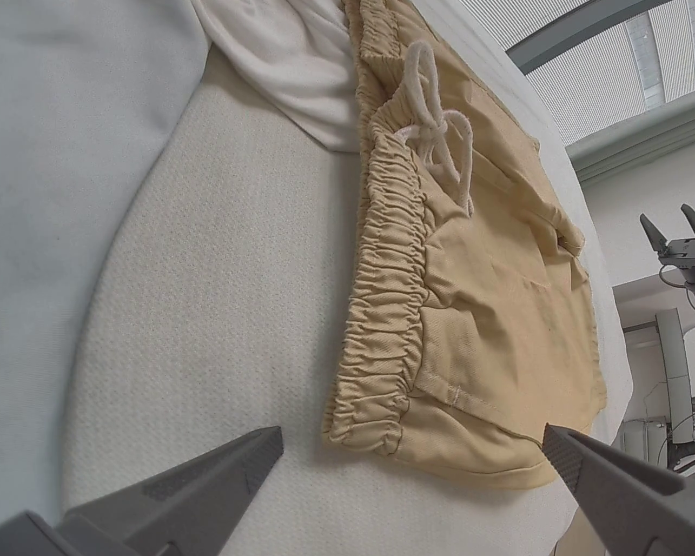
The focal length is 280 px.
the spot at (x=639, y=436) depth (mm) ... 1215
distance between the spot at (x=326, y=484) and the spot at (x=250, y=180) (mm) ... 119
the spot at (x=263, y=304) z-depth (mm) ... 99
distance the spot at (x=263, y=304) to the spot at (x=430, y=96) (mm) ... 134
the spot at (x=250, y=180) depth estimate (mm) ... 111
